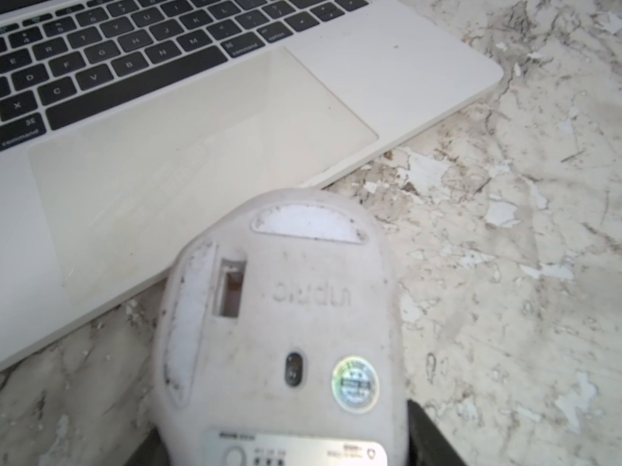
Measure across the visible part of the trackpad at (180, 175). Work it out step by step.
Actual size ≈ 14.1 cm
Opposite edges: (50, 230), (345, 106)
Apparent size = √((345 − 50)² + (230 − 106)²) = 320 px
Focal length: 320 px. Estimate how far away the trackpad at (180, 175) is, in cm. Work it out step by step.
Distance from the camera = focal length × actual size ÷ apparent size = 320 × 14.1 ÷ 320 = 14.1 cm
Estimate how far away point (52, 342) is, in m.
0.111
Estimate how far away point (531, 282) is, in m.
0.125
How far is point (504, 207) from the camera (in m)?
0.142
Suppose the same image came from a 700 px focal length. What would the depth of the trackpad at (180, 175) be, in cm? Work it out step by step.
Distance from the camera = focal length × actual size ÷ apparent size = 700 × 14.1 ÷ 320 = 30.8 cm
